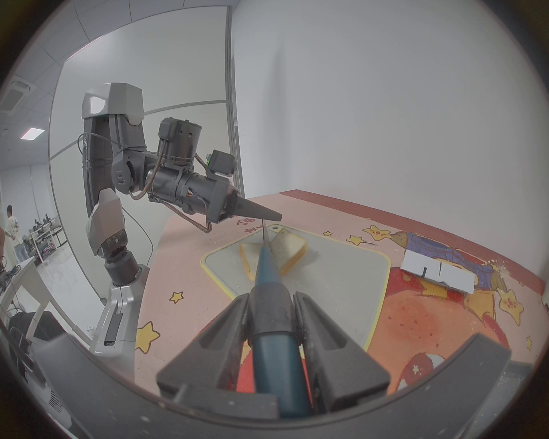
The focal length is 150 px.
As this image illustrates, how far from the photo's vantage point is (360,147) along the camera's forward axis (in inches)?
16.18

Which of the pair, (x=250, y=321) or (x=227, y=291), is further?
(x=227, y=291)

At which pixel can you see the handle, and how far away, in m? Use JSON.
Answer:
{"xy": [268, 268], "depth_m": 0.097}

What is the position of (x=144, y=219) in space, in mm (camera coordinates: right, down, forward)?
(-529, 1, 490)

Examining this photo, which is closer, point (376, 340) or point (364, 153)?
point (376, 340)

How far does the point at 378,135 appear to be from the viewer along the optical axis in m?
0.350

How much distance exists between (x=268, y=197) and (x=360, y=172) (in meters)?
0.369

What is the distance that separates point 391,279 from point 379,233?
0.484 feet

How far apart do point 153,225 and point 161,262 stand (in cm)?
40.6

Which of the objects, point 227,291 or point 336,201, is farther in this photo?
point 336,201

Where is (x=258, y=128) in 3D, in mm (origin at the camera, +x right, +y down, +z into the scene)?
(-109, -639, 952)

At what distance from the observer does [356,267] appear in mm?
192

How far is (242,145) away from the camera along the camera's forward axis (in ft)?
4.161

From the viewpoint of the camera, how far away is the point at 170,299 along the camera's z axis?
0.518 ft

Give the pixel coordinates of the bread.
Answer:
[288, 245]

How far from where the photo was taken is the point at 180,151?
16.9 cm

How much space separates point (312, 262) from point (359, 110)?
49.2 cm

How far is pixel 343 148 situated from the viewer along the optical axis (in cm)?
47.0

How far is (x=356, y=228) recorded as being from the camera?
1.016ft
